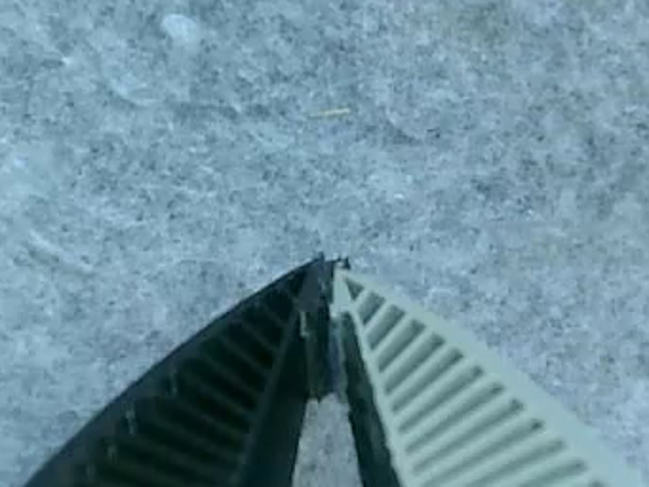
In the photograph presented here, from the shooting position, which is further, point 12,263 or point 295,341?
point 12,263

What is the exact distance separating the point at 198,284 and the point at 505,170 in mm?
52

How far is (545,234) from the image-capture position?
13.3cm

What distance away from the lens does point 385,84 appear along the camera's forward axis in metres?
0.128

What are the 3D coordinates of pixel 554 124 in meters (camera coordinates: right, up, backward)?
(0.035, 0.018, -0.128)

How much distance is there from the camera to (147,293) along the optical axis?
0.460ft

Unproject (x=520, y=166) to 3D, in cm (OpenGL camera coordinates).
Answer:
(3.0, 1.2, -13.0)

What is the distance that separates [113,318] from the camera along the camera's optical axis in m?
0.142

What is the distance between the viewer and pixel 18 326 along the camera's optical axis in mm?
143

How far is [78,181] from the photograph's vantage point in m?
0.135

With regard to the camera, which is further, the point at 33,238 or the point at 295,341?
the point at 33,238

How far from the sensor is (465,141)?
0.425 ft

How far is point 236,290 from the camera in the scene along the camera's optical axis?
0.457ft

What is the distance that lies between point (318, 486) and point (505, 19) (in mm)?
83

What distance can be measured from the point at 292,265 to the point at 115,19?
0.151 feet

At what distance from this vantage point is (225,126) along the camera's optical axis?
0.131 meters

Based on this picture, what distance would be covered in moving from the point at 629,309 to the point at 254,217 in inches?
2.41

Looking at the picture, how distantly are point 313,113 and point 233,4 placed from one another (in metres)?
0.020

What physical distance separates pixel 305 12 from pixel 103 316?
0.058m

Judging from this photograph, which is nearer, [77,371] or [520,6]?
[520,6]

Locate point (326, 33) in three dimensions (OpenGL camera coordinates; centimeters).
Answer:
(0.0, 3.1, -12.6)
